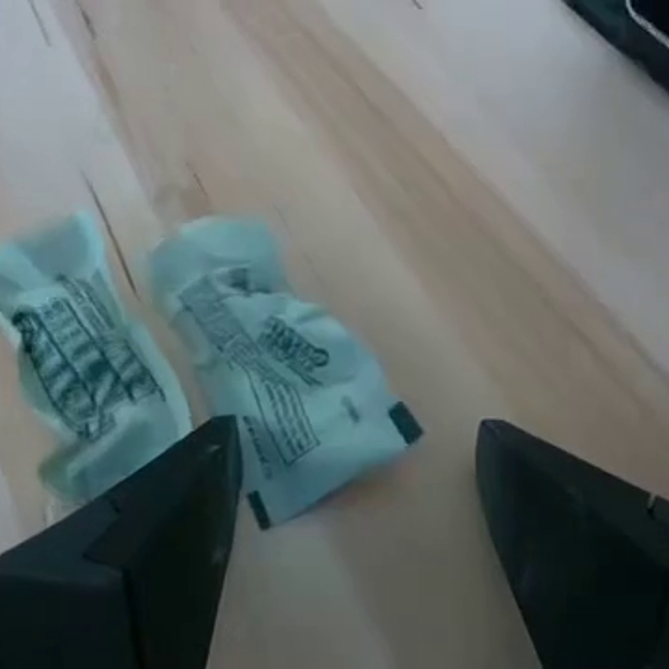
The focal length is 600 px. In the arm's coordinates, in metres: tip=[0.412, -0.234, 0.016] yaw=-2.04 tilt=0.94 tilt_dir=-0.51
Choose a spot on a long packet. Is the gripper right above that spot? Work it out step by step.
Long packet: at (288, 372)
Where the gripper would land: (359, 445)
Offset right in the picture ≈ -0.013 m
Offset up in the picture ≈ 0.012 m
Picture right, in the arm's axes = (cos(yaw), sin(yaw)) = (cos(-2.04), sin(-2.04)) = (-0.452, -0.892)
Picture up, in the arm's axes = (-sin(yaw), cos(yaw)) = (0.892, -0.452)
Move = offset right × picture right + offset up × picture up = -0.013 × (-0.452, -0.892) + 0.012 × (0.892, -0.452) = (0.017, 0.006) m
Target = tip + move = (0.412, -0.234) + (0.017, 0.006) = (0.429, -0.228) m
Length of the move = √(0.017² + 0.006²) = 0.018 m
Lined up (within 0.02 m)? 0.018 < 0.02, so yes
